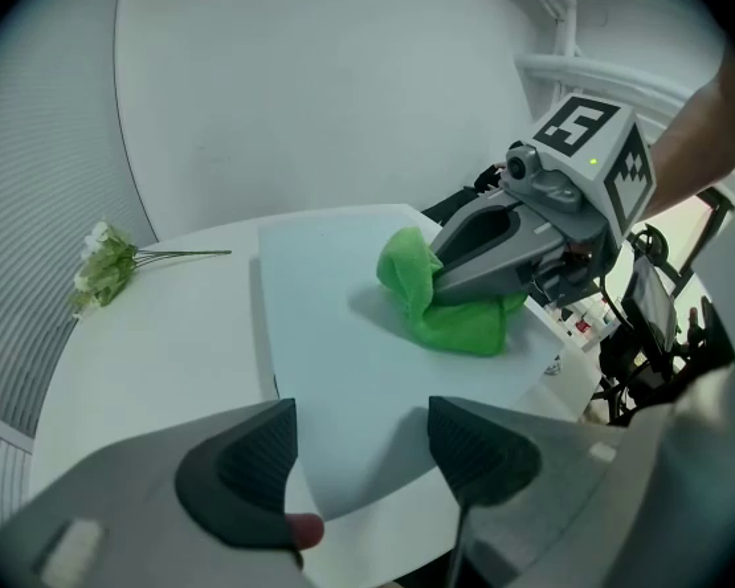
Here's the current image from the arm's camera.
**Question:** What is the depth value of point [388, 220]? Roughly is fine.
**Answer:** Maybe 22 centimeters.

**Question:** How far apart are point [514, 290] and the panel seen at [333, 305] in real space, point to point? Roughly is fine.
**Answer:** I get 13 centimeters.

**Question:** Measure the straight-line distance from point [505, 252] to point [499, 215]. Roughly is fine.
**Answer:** 5 centimeters or so.

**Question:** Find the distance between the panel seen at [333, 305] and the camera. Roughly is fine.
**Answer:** Looks like 13 centimeters.

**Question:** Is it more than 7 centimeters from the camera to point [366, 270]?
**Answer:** Yes

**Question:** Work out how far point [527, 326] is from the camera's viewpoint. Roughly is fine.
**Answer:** Roughly 16 centimeters.

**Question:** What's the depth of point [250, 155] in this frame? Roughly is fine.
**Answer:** 86 centimeters.

